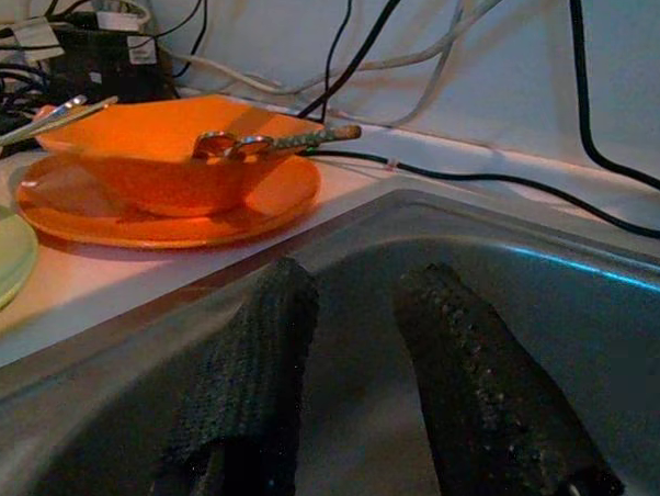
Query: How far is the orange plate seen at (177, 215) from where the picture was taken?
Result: Approximately 0.305 m.
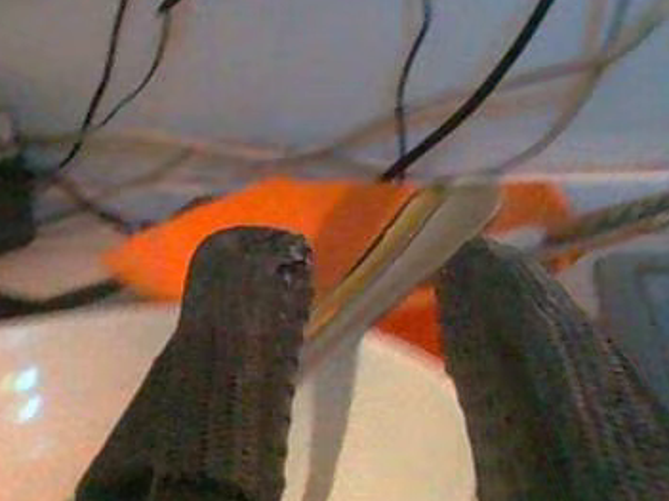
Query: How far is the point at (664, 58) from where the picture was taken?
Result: Approximately 0.455 m.
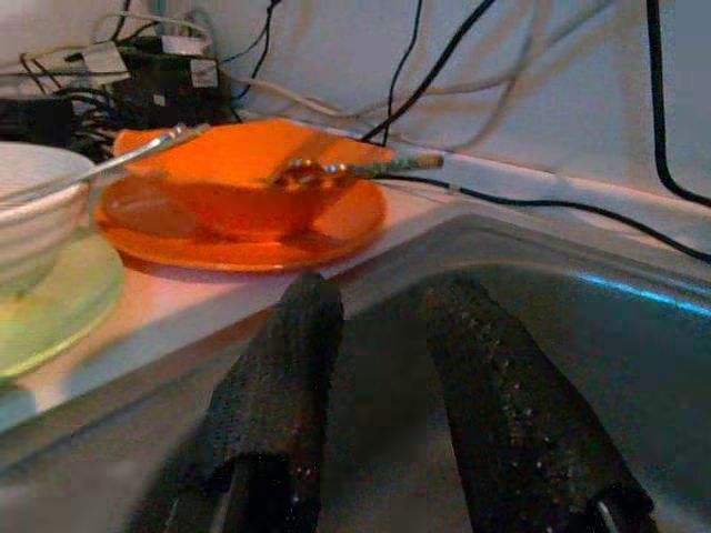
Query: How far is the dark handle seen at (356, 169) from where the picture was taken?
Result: Approximately 0.242 m.
